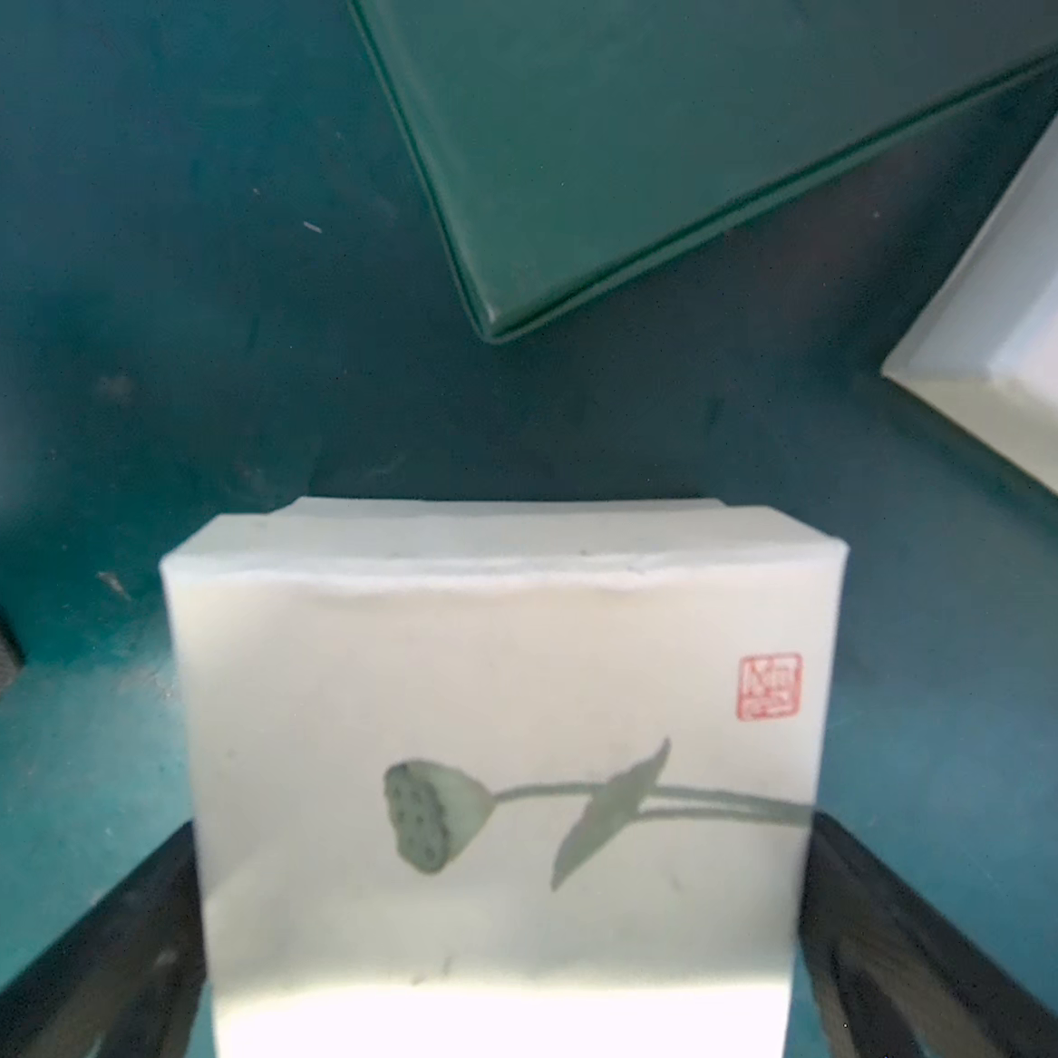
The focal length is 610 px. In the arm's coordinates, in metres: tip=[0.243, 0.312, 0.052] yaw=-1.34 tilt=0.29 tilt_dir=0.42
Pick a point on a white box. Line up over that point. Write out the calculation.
White box: pixel (499, 774)
Spot straight below the gripper: (493, 873)
Offset right in the picture ~ 0.001 m
Offset up in the picture ~ 0.022 m
Picture right, in the arm's axes = (cos(yaw), sin(yaw)) = (cos(-1.34), sin(-1.34)) = (0.229, -0.973)
Picture up, in the arm's axes = (-sin(yaw), cos(yaw)) = (0.973, 0.229)
Move = offset right * picture right + offset up * picture up = 0.001 * (0.229, -0.973) + 0.022 * (0.973, 0.229) = (0.022, 0.004) m
Target = tip + move = (0.243, 0.312) + (0.022, 0.004) = (0.265, 0.316) m
Distance to move = sqrt(0.022**2 + 0.004**2) = 0.022 m
Already lined up (within 0.02 m)? 0.022 >= 0.02, so no
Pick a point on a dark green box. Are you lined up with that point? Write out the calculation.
Dark green box: pixel (658, 140)
Spot straight below the gripper: (493, 873)
Offset right in the picture ~ 0.020 m
Offset up in the picture ~ 0.099 m
Picture right, in the arm's axes = (cos(yaw), sin(yaw)) = (cos(-1.34), sin(-1.34)) = (0.229, -0.973)
Picture up, in the arm's axes = (-sin(yaw), cos(yaw)) = (0.973, 0.229)
Move = offset right * picture right + offset up * picture up = 0.020 * (0.229, -0.973) + 0.099 * (0.973, 0.229) = (0.101, 0.003) m
Target = tip + move = (0.243, 0.312) + (0.101, 0.003) = (0.344, 0.315) m
Distance to move = sqrt(0.101**2 + 0.003**2) = 0.101 m
Lined up (within 0.02 m)? 0.101 >= 0.02, so no
